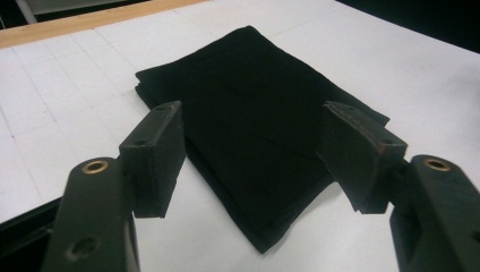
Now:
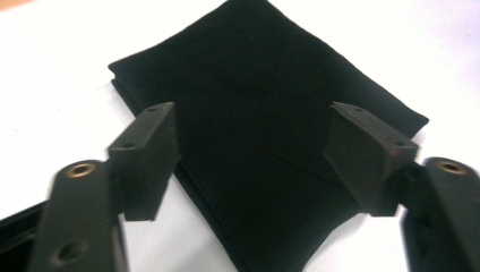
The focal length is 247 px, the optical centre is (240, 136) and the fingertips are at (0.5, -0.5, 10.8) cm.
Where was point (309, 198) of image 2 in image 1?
[296, 168]
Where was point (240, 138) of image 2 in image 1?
[240, 126]
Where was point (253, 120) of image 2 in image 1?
[249, 115]
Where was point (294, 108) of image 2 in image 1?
[283, 106]
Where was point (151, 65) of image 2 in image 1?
[169, 74]
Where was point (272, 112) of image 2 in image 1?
[265, 109]
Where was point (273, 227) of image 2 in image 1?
[268, 187]
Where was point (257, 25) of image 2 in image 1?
[253, 49]
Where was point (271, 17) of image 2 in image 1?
[263, 44]
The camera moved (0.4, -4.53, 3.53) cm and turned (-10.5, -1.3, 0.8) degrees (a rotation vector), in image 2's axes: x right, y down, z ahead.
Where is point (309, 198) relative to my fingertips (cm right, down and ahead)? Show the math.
Same point in image 1: (296, 168)
Lens distortion: small
With the camera's turn undone = (296, 168) rotated by (10.5, 1.3, -0.8) degrees = (302, 122)
Shift in y = 122 − 198 = -76 px
Pixels from centre = 122 − 136 = -14 px
Depth = (focal length × move down − pixels from centre × move ahead) ÷ shift = (247 × (-4.53) − (-14) × 3.53) ÷ (-76) = (-1118.91 − (-49.42)) ÷ (-76) = -1069.49 ÷ (-76) = 14.1 cm
Right of the camera = (x − centre x) × depth ÷ focal length = (309 − 240) × 14.1 ÷ 247 = 3.9 cm
Down from the camera = (y − centre y) × depth ÷ focal length = (198 − 136) × 14.1 ÷ 247 = 3.5 cm
Offset = (right, down, depth) − fingertips = (3.9, 3.5, 14.1) − (0.5, -0.5, 10.8) = (3.4, 4.0, 3.3) cm
Between the fingers? no
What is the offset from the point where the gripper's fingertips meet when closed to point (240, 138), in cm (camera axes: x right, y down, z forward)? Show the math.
Same point in image 1: (240, 126)
Lens distortion: small
With the camera's turn undone = (240, 126) rotated by (10.5, 1.3, -0.8) degrees = (245, 80)
Shift in y = 80 − 138 = -58 px
Pixels from centre = 80 − 136 = -56 px
Depth = (focal length × move down − pixels from centre × move ahead) ÷ shift = (247 × (-4.53) − (-56) × 3.53) ÷ (-58) = (-1118.91 − (-197.68)) ÷ (-58) = -921.23 ÷ (-58) = 15.9 cm
Right of the camera = (x − centre x) × depth ÷ focal length = (240 − 240) × 15.9 ÷ 247 = 0.0 cm
Down from the camera = (y − centre y) × depth ÷ focal length = (138 − 136) × 15.9 ÷ 247 = 0.1 cm
Offset = (right, down, depth) − fingertips = (0.0, 0.1, 15.9) − (0.5, -0.5, 10.8) = (-0.5, 0.6, 5.1) cm
Between the fingers? no
